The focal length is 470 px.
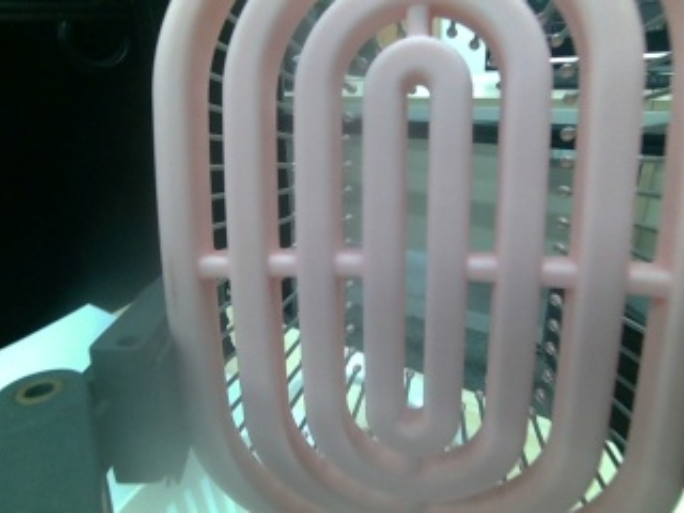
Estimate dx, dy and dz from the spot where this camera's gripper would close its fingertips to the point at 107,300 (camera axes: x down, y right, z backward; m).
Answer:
(0.129, -0.732, -1.321)

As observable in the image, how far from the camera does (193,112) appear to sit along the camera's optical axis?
0.072m

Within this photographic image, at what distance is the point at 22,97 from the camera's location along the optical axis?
1.154m

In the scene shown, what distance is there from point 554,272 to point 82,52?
150.6 cm

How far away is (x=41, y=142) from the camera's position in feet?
3.969

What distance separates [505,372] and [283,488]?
42mm

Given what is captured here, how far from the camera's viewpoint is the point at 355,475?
72mm

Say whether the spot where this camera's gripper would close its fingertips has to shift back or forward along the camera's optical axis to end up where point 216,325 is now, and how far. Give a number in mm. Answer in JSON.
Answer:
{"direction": "back", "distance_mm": 38}

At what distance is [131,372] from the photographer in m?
0.069

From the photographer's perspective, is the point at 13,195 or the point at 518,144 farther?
the point at 13,195

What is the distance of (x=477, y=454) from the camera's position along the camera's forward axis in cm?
6.9

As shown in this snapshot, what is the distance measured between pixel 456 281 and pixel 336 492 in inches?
1.57

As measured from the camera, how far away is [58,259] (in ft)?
4.240

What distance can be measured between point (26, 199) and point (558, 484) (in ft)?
4.667

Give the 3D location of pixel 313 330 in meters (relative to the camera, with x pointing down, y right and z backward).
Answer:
(0.011, -0.004, -0.069)

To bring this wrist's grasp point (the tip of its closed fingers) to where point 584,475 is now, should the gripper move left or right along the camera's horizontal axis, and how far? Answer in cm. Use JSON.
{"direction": "right", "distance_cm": 2.6}

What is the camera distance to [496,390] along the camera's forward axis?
66 millimetres

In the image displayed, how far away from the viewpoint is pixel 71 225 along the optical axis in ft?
4.294

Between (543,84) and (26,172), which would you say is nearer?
(543,84)

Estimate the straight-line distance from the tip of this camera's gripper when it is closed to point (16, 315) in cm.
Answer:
140.7

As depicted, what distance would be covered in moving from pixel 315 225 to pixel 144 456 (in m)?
0.046

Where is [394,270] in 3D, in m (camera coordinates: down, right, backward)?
(0.002, 0.007, -0.065)

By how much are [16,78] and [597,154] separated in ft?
4.674

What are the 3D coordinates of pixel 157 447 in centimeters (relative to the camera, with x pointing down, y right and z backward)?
(3.0, -2.9, -7.3)

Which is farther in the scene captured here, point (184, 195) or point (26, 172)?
point (26, 172)
